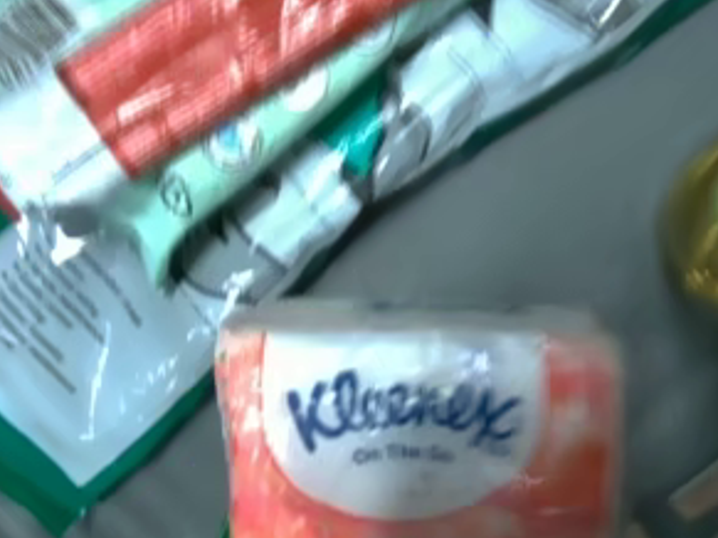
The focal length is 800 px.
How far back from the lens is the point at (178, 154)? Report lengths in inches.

about 6.8 in

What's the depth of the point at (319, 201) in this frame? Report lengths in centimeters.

about 18.8 cm

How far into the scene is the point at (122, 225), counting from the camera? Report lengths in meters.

about 0.189 m

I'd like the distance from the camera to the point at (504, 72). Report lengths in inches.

about 7.3 in

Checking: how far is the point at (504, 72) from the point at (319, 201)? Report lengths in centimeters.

about 5.2 cm

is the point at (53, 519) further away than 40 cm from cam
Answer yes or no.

no

